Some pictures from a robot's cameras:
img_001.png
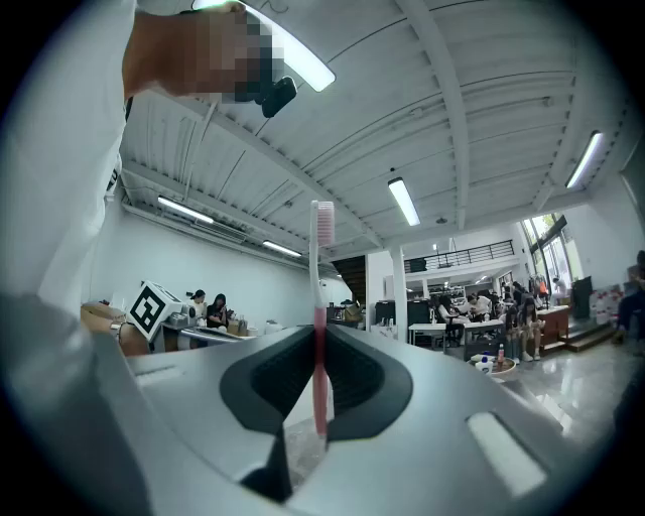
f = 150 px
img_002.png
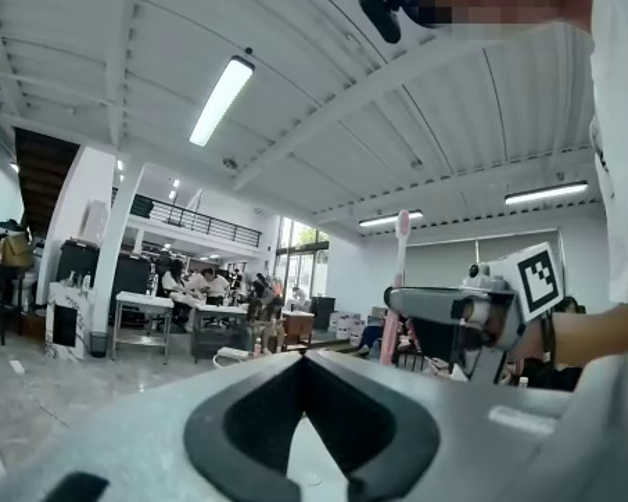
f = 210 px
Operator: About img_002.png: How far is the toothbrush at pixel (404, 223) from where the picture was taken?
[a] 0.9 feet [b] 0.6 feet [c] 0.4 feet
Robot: [a]
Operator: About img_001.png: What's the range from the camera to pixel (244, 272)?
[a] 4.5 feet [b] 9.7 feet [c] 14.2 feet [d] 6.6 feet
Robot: [c]
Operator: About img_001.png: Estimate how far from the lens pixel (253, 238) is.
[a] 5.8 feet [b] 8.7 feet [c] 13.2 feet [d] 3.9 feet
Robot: [c]
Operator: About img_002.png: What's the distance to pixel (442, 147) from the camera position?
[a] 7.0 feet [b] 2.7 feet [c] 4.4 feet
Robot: [a]
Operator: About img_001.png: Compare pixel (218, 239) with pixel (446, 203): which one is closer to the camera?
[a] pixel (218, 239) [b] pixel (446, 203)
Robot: [b]
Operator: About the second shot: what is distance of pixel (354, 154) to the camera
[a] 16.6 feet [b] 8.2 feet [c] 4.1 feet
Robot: [b]
